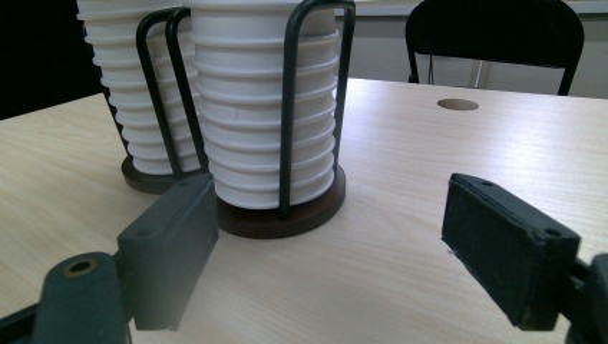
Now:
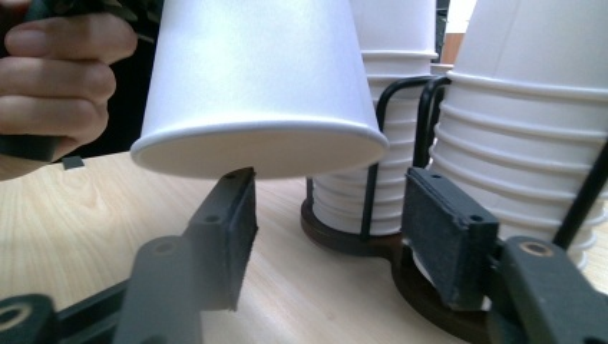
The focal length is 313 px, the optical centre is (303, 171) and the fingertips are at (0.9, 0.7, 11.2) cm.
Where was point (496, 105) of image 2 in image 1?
[221, 26]
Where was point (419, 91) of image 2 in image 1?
[165, 22]
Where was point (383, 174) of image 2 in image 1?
[171, 112]
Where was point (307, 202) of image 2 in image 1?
[128, 158]
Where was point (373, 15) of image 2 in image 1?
out of view
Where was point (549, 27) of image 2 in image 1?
out of view
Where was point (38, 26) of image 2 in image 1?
out of view
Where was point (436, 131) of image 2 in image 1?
[193, 62]
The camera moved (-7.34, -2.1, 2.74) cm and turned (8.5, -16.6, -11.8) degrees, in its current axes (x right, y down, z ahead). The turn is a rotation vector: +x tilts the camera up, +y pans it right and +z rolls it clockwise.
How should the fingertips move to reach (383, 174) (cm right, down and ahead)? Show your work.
Same point in image 1: (171, 112)
Lens distortion: small
With the camera's turn undone = (171, 112) rotated by (-8.5, 16.6, 11.8) degrees = (278, 147)
Shift in x = 278 - 383 = -105 px
Pixels from centre = 278 - 303 = -25 px
Depth = (focal length * move right - pixels from centre * move ahead) / shift = (313 * (-7.34) - (-25) * 2.74) / (-105) = (-2297.42 - (-68.5)) / (-105) = -2228.92 / (-105) = 21.2 cm
Right of the camera = (x - centre x) * depth / focal length = (383 - 303) * 21.2 / 313 = 5.4 cm
Down from the camera = (y - centre y) * depth / focal length = (174 - 171) * 21.2 / 313 = 0.2 cm
From the fingertips = (right, down, depth) - fingertips = (5.4, 0.2, 21.2) - (0.9, 0.7, 11.2) = (4.5, -0.5, 10.0) cm
Is that point where the fingertips would close? no
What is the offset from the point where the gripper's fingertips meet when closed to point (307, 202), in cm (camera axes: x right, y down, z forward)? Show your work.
Same point in image 1: (128, 158)
Lens distortion: small
With the camera's turn undone = (128, 158) rotated by (-8.5, 16.6, 11.8) degrees = (234, 180)
Shift in x = 234 - 307 = -73 px
Pixels from centre = 234 - 303 = -69 px
Depth = (focal length * move right - pixels from centre * move ahead) / shift = (313 * (-7.34) - (-69) * 2.74) / (-73) = (-2297.42 - (-189.06)) / (-73) = -2108.36 / (-73) = 28.9 cm
Right of the camera = (x - centre x) * depth / focal length = (307 - 303) * 28.9 / 313 = 0.4 cm
Down from the camera = (y - centre y) * depth / focal length = (202 - 171) * 28.9 / 313 = 2.9 cm
From the fingertips = (right, down, depth) - fingertips = (0.4, 2.9, 28.9) - (0.9, 0.7, 11.2) = (-0.5, 2.2, 17.7) cm
Is that point where the fingertips would close? no
